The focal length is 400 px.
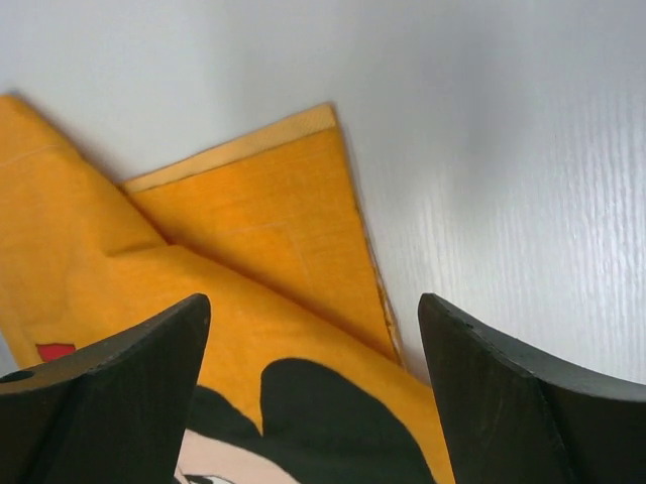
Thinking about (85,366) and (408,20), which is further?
(408,20)

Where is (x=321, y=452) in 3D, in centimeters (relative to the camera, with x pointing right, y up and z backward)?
(-0.1, -16.1, -30.7)

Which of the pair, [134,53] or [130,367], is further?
[134,53]

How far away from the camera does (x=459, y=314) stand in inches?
4.69

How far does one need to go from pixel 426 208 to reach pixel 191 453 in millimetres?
341

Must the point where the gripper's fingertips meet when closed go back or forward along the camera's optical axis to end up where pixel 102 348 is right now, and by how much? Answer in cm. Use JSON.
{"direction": "back", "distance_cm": 5.8}

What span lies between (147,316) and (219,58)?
193 millimetres

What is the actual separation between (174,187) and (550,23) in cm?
23.4

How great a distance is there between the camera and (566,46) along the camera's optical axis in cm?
16.3

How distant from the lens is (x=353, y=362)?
0.808 ft

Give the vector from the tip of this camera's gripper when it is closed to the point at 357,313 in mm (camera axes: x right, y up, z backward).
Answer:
(25, -22, -98)

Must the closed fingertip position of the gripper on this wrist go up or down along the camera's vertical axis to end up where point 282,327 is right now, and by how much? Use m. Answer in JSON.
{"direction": "down", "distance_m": 0.035}

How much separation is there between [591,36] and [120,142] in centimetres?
28.7

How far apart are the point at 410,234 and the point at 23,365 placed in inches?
20.00

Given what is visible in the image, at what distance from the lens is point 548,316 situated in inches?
7.93

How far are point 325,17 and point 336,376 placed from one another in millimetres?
217

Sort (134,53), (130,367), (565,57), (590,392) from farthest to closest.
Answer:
1. (134,53)
2. (565,57)
3. (130,367)
4. (590,392)

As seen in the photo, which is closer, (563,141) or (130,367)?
(130,367)

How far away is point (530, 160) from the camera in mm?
181

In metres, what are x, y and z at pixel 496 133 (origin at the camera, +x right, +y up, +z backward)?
(0.081, 0.052, -0.183)

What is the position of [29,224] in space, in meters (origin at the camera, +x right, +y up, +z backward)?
(-0.277, 0.020, -0.369)

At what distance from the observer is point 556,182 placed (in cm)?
18.0

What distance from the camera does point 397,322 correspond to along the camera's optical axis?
0.787 ft

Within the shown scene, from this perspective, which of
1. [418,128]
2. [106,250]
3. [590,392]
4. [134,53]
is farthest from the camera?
[106,250]

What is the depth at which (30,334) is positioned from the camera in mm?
445

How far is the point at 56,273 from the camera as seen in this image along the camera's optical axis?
0.380 meters

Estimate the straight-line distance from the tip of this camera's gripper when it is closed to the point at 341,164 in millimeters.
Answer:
95
